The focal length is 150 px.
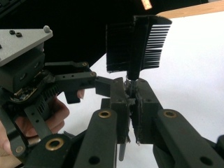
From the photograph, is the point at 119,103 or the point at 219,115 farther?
the point at 219,115

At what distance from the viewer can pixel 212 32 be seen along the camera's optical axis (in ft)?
0.977

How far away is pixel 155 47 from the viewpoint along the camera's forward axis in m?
0.085

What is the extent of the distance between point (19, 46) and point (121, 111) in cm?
11.6

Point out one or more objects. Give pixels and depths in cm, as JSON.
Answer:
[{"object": "black plastic comb", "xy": [138, 42], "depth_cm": 7.5}]

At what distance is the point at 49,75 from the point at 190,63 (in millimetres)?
235

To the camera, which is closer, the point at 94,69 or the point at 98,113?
the point at 98,113

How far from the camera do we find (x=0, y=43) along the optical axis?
13.8 cm

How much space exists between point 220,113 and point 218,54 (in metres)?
0.116

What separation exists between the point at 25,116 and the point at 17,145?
4.1 cm

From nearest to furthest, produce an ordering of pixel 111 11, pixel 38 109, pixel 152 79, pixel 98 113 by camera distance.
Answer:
pixel 98 113 < pixel 38 109 < pixel 152 79 < pixel 111 11

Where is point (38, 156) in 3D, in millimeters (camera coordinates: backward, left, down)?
(-51, 25, 24)

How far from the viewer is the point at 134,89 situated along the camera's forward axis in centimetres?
9.3

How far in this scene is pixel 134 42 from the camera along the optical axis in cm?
7.6

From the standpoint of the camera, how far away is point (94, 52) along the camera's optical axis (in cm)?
125.3

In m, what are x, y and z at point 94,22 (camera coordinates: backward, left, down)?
(-1.195, 0.140, -0.482)

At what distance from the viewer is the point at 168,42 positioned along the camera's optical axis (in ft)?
1.197

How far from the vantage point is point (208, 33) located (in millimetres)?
303
